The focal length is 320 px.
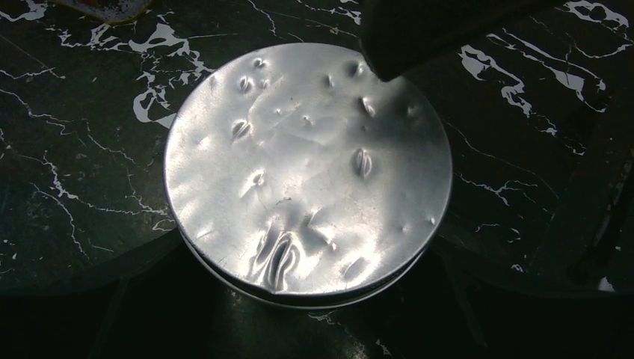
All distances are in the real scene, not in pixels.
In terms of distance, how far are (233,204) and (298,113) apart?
0.110ft

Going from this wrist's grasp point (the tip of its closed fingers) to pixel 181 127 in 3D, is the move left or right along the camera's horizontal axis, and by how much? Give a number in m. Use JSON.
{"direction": "left", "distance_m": 0.036}

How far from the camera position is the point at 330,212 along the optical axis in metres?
0.085

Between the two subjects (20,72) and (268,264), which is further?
(20,72)

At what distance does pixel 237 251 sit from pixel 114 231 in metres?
0.100

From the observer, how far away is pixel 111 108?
0.575 ft

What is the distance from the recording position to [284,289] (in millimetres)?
76

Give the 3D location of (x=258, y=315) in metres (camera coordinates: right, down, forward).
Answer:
(-0.023, 0.056, 0.137)

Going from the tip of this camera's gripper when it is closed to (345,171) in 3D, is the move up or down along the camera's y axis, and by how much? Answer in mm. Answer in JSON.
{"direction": "up", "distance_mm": 21}

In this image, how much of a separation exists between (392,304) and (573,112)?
185mm

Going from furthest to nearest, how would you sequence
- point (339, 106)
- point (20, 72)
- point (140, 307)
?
1. point (20, 72)
2. point (339, 106)
3. point (140, 307)

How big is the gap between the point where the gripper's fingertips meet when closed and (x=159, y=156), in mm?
83

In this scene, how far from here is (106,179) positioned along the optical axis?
0.158 meters

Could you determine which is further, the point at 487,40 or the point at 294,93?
the point at 487,40

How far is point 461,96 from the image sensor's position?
0.632ft

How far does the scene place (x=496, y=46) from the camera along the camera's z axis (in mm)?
212

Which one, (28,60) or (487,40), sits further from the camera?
(487,40)

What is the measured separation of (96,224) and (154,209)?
2.7 cm

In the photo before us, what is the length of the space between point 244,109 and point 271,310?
87mm

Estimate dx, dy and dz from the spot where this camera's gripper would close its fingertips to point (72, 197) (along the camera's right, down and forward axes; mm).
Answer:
(-112, -11, 4)

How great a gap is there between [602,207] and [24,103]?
0.316m

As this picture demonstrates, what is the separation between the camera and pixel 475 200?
0.542 feet

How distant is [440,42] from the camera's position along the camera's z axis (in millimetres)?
67

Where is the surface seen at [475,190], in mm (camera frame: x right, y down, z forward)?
(86, 4, 167)

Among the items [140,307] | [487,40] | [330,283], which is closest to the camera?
[140,307]

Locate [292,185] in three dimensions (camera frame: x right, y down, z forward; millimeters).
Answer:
(-5, 1, 88)

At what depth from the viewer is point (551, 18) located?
0.227m
